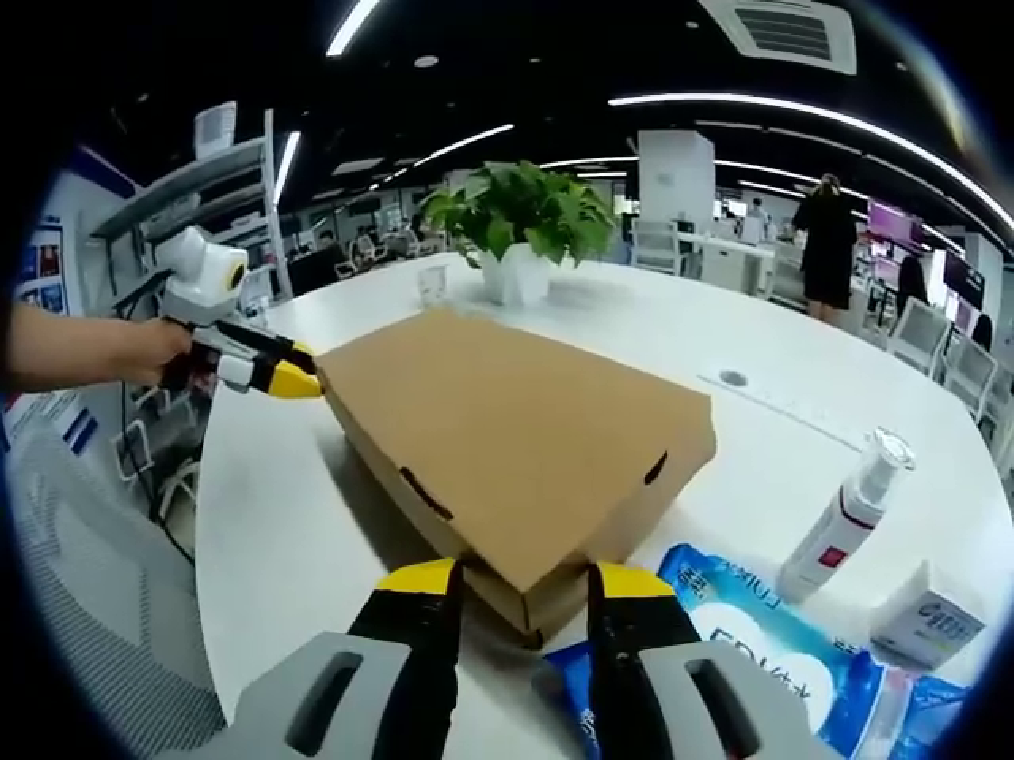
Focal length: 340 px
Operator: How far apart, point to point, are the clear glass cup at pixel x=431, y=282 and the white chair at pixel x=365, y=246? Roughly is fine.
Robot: 527 cm
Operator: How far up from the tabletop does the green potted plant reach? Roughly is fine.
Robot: 26 cm
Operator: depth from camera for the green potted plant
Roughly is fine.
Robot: 50 cm
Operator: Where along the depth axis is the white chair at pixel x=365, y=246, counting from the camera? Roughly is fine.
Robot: 469 cm
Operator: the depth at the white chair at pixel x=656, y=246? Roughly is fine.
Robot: 275 cm
